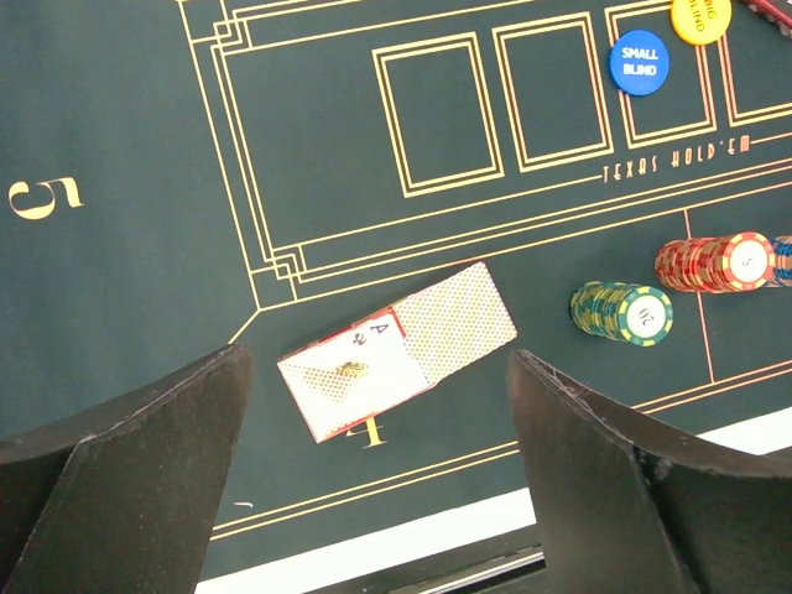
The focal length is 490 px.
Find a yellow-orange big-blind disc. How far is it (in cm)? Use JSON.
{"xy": [699, 21], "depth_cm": 37.6}
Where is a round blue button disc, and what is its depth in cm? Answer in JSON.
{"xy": [639, 55], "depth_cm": 37.2}
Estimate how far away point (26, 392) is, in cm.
33.6
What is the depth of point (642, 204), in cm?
38.6
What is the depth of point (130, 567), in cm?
8.5
